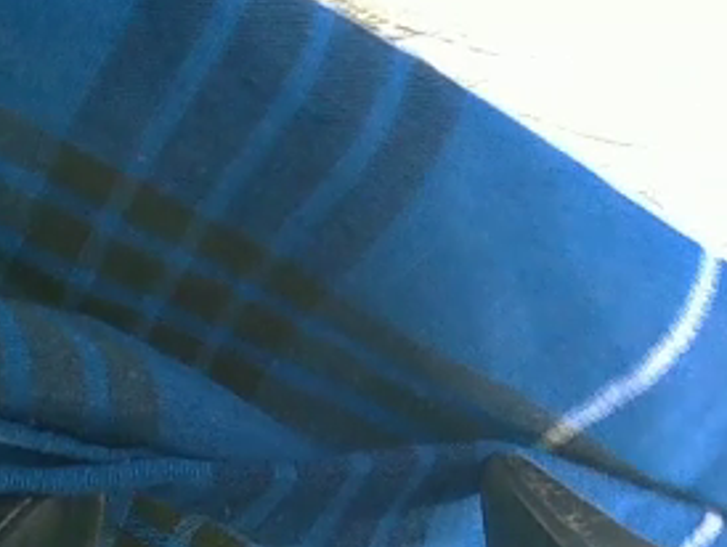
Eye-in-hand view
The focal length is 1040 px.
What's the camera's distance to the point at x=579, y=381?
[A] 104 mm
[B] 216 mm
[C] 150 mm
C
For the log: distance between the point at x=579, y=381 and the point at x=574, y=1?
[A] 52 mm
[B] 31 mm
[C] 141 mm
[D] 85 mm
A
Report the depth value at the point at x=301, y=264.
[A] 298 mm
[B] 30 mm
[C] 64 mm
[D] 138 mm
D
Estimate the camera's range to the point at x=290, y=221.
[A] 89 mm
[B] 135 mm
B
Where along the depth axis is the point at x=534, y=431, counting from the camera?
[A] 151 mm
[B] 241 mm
A
